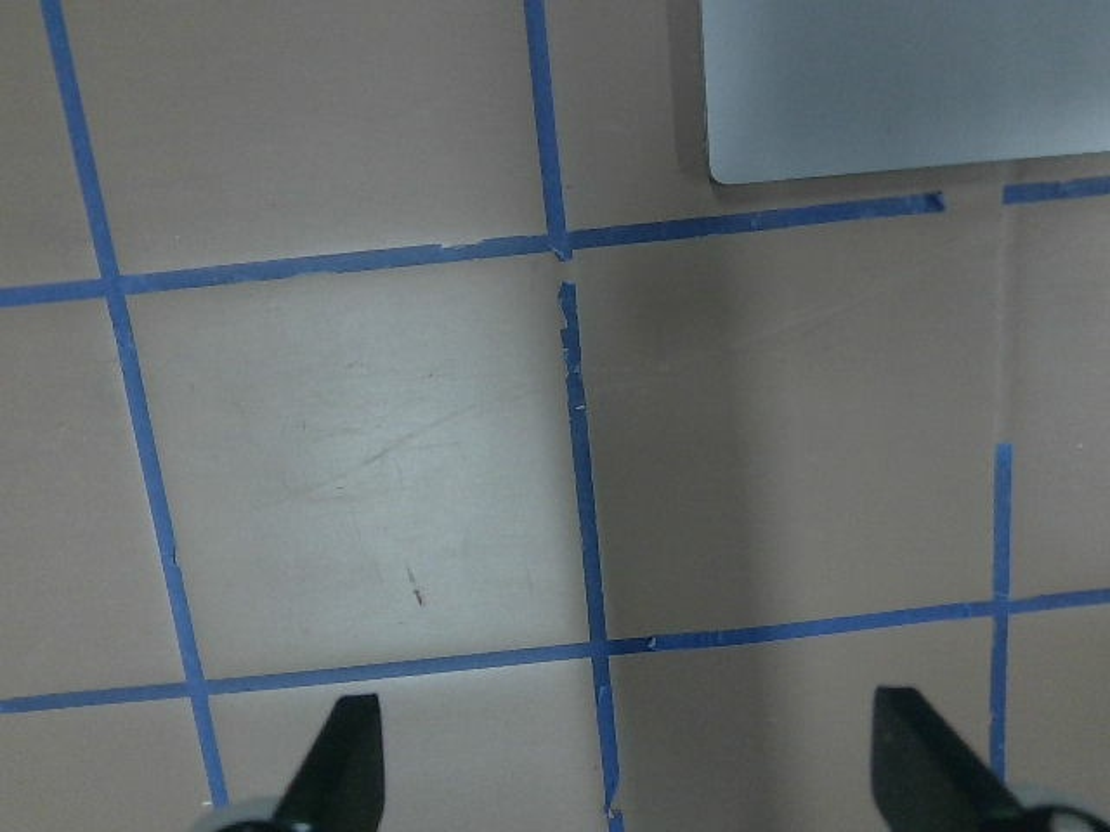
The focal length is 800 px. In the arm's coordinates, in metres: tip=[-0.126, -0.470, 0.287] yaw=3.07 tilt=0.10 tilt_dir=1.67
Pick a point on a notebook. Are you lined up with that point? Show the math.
Notebook: at (902, 89)
Spot straight below the gripper: (572, 412)
Gap right in the picture ≈ 0.170 m
Gap up in the picture ≈ 0.171 m
Picture right, in the arm's axes = (cos(yaw), sin(yaw)) = (cos(3.07), sin(3.07)) = (-0.997, 0.072)
Picture up, in the arm's axes = (-sin(yaw), cos(yaw)) = (-0.072, -0.997)
Move = gap right × picture right + gap up × picture up = 0.170 × (-0.997, 0.072) + 0.171 × (-0.072, -0.997) = (-0.182, -0.158) m
Goal = tip + move = (-0.126, -0.470) + (-0.182, -0.158) = (-0.308, -0.628) m
Length of the move = √((-0.182)² + (-0.158)²) = 0.241 m
Lined up (within 0.02 m)? 0.241 ≥ 0.02, so no
